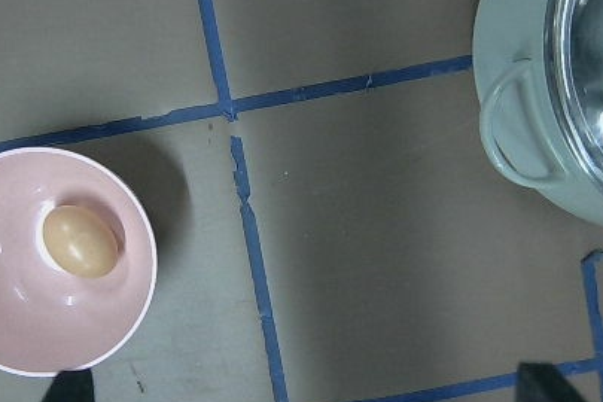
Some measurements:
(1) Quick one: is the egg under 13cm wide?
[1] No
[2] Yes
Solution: [2]
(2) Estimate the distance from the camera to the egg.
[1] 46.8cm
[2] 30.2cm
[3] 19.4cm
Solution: [1]
